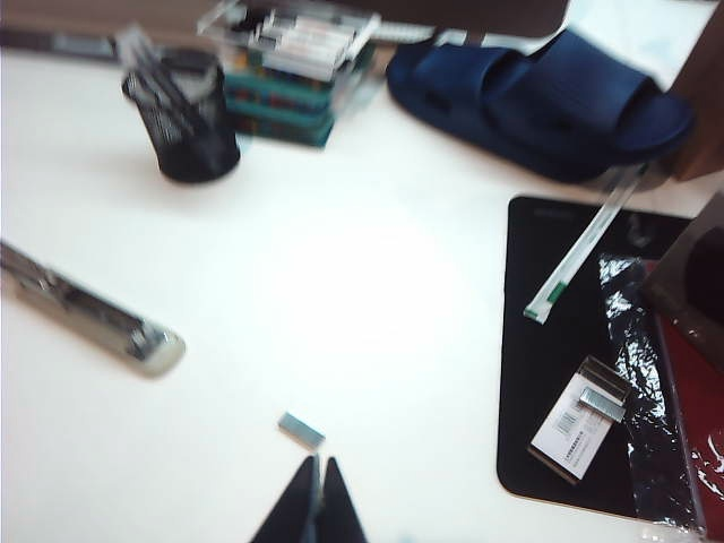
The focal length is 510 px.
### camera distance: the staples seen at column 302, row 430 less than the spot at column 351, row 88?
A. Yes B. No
A. Yes

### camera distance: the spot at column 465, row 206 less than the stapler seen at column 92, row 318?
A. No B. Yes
A. No

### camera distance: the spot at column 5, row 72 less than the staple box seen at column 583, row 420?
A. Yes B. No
B. No

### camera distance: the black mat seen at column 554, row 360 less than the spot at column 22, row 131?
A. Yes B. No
A. Yes

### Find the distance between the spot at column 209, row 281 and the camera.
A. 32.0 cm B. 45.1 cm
B. 45.1 cm

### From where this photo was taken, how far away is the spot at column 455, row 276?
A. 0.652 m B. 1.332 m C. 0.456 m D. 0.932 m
C. 0.456 m

